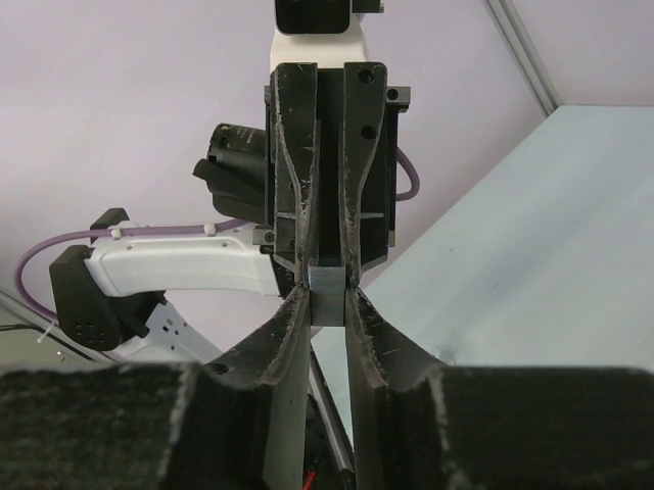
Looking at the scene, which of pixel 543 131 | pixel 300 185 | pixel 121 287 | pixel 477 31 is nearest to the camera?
pixel 300 185

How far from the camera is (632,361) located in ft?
1.344

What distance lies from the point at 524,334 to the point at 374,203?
0.410 meters

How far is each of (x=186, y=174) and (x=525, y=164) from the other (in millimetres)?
628

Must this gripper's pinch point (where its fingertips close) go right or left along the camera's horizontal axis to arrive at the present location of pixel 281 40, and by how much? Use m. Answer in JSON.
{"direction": "left", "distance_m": 0.028}

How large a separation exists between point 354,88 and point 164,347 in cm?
33.7

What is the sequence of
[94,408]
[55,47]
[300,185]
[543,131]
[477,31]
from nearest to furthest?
[94,408] < [300,185] < [55,47] < [477,31] < [543,131]

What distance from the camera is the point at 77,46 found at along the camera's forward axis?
601 mm

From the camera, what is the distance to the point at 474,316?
0.591 metres

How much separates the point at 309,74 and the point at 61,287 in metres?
0.310

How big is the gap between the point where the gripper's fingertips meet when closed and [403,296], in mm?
605

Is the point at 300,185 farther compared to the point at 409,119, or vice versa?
the point at 409,119

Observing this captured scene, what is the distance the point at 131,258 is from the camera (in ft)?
1.170

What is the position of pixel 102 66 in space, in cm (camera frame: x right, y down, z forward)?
(-35.8, -28.3, 61.8)

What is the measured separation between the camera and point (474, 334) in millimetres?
568

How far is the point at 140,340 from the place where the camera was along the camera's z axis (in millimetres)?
400

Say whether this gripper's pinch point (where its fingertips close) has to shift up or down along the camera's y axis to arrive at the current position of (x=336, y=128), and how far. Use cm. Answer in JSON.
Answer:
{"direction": "up", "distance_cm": 7.6}

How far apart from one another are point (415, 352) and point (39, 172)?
76.9cm

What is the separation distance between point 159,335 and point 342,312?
1.067 feet

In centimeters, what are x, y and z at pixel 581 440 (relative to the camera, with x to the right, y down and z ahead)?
(1.9, 1.5, 3.0)

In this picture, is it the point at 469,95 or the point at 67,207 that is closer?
the point at 67,207

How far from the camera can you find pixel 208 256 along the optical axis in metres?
0.358

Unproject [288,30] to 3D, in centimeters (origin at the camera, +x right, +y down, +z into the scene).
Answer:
(-2.4, -12.4, 22.5)

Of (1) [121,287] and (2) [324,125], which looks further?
(1) [121,287]

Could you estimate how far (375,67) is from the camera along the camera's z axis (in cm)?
20.1

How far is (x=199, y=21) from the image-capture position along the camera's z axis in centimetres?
62.4

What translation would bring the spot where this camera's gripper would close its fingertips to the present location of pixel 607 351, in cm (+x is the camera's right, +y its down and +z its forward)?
(30.3, 9.7, 28.3)
